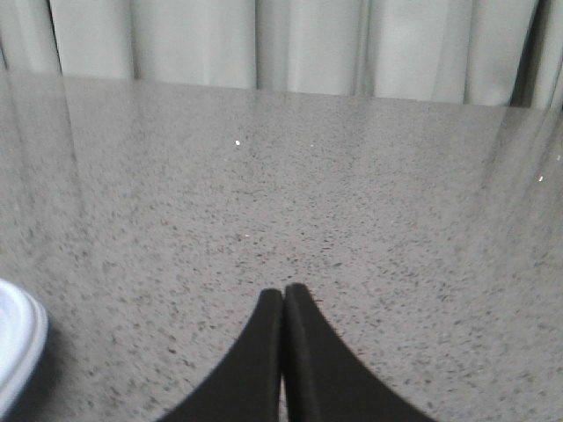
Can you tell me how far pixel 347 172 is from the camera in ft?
1.228

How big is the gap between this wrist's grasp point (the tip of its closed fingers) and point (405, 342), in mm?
112

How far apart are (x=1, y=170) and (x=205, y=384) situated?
34.1 cm

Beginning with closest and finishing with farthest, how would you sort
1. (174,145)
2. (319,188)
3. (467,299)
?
(467,299) → (319,188) → (174,145)

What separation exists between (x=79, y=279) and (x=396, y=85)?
49.1cm

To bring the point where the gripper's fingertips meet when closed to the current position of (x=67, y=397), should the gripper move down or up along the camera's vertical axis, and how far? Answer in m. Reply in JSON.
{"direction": "down", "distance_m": 0.046}

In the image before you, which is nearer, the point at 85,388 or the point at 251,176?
the point at 85,388

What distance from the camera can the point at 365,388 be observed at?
2.69 inches

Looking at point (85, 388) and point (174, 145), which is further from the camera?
point (174, 145)

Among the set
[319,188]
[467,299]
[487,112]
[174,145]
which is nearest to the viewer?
[467,299]

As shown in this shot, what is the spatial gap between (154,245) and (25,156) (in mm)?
181

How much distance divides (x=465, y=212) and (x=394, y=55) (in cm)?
32.7

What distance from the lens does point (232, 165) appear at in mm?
372

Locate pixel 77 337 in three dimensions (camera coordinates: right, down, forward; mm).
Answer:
(-95, 62, 198)

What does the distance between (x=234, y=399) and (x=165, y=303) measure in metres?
0.164

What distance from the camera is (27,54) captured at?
0.579m

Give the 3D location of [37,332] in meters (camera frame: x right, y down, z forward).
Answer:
(-0.098, 0.052, 0.172)

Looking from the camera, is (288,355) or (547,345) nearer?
(288,355)

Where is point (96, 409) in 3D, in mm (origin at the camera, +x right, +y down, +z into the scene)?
(-73, 80, 168)

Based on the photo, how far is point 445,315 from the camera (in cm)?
22.5

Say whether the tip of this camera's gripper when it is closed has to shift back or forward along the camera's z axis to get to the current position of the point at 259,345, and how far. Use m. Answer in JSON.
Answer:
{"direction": "back", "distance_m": 0.034}

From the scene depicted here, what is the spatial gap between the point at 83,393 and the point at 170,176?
0.651 ft

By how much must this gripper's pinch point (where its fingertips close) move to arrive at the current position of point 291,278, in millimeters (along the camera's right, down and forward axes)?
(3, 11, 127)

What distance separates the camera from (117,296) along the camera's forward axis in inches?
8.77

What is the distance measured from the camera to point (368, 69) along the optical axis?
0.598 m

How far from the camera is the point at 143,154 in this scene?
1.250 ft

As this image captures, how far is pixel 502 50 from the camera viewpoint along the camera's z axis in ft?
1.880
